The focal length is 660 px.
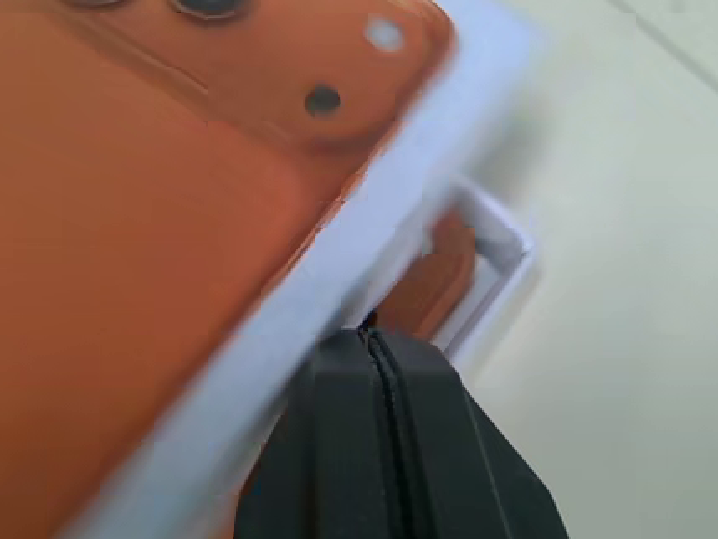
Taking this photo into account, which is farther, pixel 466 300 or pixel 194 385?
pixel 466 300

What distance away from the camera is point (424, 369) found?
3.00 inches

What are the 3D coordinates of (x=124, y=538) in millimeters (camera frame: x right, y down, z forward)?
(-29, 33, 77)

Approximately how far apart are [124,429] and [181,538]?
0.63 inches

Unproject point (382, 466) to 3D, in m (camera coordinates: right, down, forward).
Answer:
(0.002, 0.020, 0.067)

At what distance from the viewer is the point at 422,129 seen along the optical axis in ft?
0.36

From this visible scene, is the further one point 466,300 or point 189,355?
point 466,300

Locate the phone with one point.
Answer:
(441,266)

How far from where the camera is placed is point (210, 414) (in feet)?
0.28

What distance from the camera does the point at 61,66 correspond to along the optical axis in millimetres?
107

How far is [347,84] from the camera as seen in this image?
0.369 ft

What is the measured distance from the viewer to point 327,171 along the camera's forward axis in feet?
0.34

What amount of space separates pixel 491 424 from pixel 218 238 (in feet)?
0.16

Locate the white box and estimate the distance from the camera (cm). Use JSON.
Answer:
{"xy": [491, 266], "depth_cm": 15.6}

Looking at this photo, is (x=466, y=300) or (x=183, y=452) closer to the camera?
(x=183, y=452)

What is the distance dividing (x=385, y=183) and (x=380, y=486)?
0.05 meters

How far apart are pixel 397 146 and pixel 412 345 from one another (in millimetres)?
37

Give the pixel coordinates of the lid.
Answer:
[64,293]

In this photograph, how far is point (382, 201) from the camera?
102mm

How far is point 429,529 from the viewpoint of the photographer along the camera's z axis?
6.1 centimetres
